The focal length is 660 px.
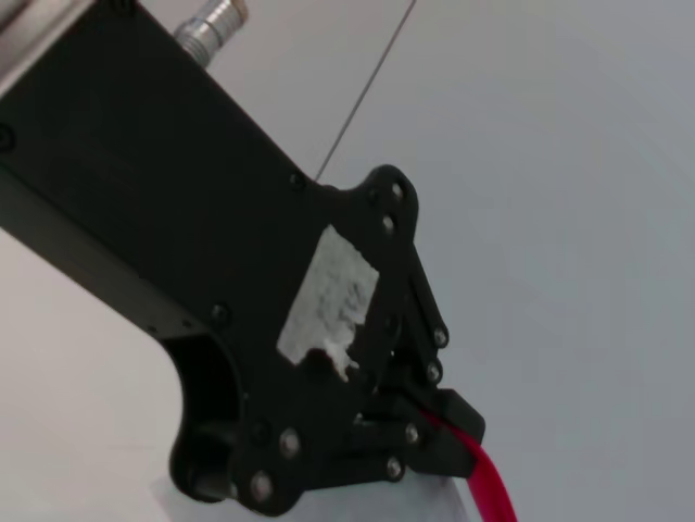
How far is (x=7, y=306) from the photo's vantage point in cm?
48.9

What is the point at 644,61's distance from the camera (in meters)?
0.36

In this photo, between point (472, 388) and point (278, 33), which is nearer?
point (472, 388)

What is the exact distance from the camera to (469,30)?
42.9 cm

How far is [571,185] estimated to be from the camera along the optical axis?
14.65 inches

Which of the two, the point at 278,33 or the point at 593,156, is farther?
the point at 278,33

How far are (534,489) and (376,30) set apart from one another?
0.32 m

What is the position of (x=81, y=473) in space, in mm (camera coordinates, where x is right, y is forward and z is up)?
(-170, 414, -132)

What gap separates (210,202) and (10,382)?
0.44 m

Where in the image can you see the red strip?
(489,483)

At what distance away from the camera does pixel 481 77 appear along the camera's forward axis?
1.372ft

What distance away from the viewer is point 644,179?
0.35 m

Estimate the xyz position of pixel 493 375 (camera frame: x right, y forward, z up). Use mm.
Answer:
(80, 380, -65)

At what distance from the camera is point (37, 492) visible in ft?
1.41

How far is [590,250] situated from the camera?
1.181 feet

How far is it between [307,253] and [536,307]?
28.4 cm

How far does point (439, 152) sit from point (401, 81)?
0.07m
